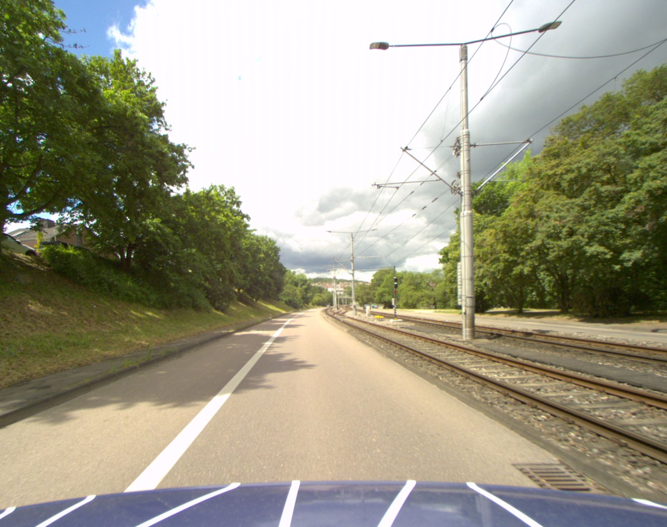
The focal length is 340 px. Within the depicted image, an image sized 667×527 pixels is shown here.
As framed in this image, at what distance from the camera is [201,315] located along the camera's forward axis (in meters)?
25.0

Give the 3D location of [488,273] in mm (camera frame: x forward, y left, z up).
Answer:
(29921, -12529, -995)

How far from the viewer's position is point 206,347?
13.8 meters

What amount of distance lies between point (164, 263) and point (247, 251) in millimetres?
27754

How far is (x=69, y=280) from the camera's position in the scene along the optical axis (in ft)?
52.0

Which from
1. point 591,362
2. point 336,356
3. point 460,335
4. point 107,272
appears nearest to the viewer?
point 591,362

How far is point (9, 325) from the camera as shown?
8908 millimetres

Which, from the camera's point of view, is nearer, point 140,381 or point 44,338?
point 140,381

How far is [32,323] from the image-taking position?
32.1ft

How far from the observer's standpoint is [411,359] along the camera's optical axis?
32.7 feet

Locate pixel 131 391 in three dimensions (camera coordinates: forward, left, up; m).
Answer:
(6.46, 4.27, -2.66)

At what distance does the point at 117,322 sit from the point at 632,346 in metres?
18.7

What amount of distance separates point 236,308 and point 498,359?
1307 inches

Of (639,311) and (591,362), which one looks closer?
(591,362)

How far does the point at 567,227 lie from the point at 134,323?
23.8 m

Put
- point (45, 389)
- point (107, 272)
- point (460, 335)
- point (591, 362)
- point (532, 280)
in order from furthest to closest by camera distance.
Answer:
point (532, 280) > point (107, 272) > point (460, 335) > point (591, 362) > point (45, 389)

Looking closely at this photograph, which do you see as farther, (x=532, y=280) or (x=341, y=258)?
(x=341, y=258)

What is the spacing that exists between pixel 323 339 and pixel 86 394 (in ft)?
37.3

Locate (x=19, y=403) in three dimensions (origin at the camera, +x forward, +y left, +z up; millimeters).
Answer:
(5010, 5390, -2358)

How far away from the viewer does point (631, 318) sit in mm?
20233

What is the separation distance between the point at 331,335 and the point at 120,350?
1039 centimetres

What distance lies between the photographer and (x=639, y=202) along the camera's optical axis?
53.6 ft

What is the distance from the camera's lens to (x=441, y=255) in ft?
172
